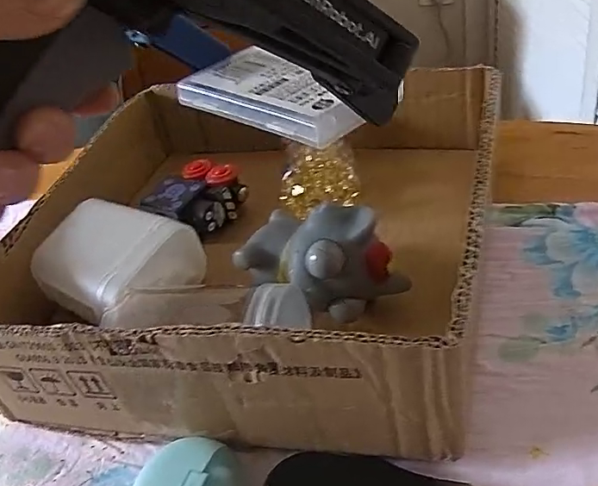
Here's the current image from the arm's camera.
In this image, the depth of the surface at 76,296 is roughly 32.1cm.
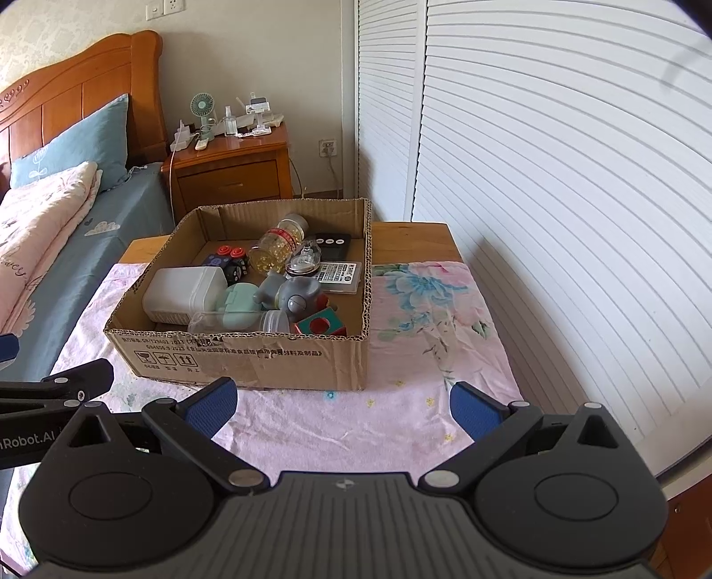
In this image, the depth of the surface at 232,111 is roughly 120.3cm.
